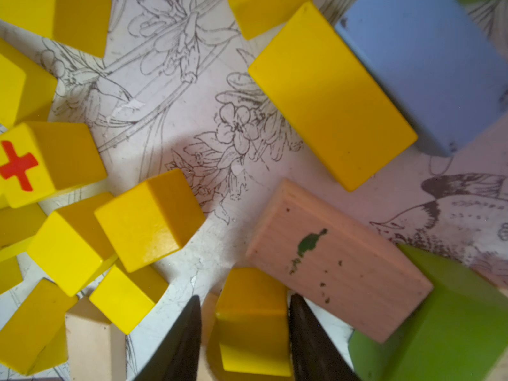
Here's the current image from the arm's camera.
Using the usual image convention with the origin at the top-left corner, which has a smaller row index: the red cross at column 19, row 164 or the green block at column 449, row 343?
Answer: the red cross
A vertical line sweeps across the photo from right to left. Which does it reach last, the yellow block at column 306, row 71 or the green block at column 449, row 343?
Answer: the yellow block
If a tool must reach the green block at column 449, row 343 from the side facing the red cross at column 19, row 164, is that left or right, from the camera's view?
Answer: left
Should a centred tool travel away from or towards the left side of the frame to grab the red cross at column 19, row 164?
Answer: towards
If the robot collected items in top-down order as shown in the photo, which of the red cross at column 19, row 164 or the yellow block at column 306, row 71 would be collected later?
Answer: the red cross
